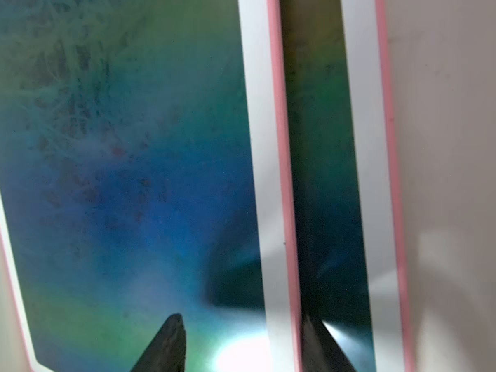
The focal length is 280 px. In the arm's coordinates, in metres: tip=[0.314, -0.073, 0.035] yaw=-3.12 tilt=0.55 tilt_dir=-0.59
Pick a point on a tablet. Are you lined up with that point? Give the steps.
Tablet: at (347, 195)
Going straight down, the gripper lands at: (255, 322)
Error right in the picture ~ 0.029 m
Error up in the picture ~ 0.047 m
Picture right, in the arm's axes = (cos(yaw), sin(yaw)) = (cos(-3.12), sin(-3.12)) = (-1.000, -0.022)
Picture up, in the arm's axes = (-sin(yaw), cos(yaw)) = (0.022, -1.000)
Move = error right * picture right + error up * picture up = 0.029 * (-1.000, -0.022) + 0.047 * (0.022, -1.000) = (-0.028, -0.048) m
Target = tip + move = (0.314, -0.073) + (-0.028, -0.048) = (0.286, -0.121) m
Length of the move = sqrt((-0.028)**2 + (-0.048)**2) = 0.056 m
Lined up (within 0.02 m)? 0.056 >= 0.02, so no
